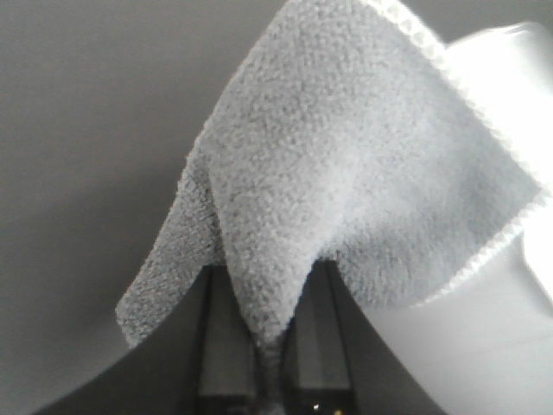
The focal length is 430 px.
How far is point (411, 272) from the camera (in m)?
0.132
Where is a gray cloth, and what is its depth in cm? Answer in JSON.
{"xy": [339, 151], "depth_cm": 10.8}
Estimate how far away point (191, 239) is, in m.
0.113
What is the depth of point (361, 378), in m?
0.069
